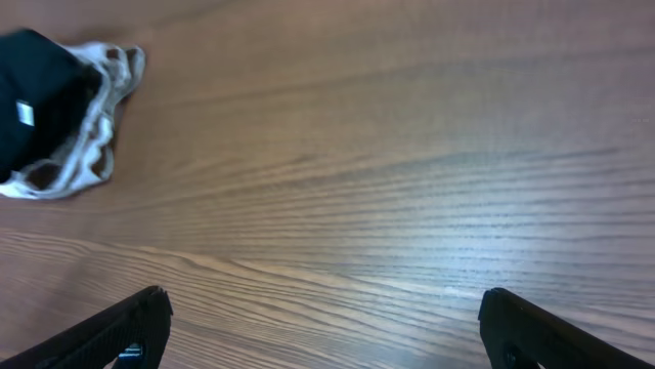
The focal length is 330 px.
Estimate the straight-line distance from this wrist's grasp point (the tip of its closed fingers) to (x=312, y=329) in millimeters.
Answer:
237

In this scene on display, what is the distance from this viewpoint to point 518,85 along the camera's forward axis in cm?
29.7

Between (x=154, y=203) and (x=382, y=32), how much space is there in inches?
14.21

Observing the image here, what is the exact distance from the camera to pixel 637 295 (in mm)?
225

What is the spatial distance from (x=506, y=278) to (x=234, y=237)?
0.885ft

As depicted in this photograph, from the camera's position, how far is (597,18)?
11.31 inches

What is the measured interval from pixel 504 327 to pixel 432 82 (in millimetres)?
291

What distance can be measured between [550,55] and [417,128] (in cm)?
13.0

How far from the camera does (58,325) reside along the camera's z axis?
448 mm

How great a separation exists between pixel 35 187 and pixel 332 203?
45.8 cm

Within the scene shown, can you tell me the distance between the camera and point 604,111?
0.264 metres

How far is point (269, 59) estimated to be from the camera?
435mm

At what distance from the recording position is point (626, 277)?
23.0cm

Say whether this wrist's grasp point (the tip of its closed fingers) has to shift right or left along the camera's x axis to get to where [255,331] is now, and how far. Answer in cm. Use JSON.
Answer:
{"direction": "left", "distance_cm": 6.9}

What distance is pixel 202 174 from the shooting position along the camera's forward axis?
423 millimetres

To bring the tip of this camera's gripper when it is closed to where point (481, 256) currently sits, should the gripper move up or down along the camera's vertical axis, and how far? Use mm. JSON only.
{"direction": "down", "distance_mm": 25}

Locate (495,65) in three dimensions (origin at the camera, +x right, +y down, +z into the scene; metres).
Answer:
(0.162, -0.111, 0.311)

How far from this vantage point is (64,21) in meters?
0.609

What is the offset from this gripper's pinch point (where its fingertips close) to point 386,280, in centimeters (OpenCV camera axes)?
(5.5, 5.1, 20.0)

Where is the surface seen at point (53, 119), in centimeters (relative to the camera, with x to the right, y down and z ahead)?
(-39.0, -9.2, 47.3)

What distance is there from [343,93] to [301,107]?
5.3cm

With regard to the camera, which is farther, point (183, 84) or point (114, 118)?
point (114, 118)

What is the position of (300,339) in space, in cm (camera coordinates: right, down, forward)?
(-2.3, 14.7, 31.0)

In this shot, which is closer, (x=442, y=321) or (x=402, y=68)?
(x=442, y=321)

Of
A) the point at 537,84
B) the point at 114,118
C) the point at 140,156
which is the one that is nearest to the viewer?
the point at 537,84

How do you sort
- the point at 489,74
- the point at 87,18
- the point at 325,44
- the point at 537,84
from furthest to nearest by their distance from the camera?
the point at 87,18 > the point at 325,44 > the point at 489,74 > the point at 537,84
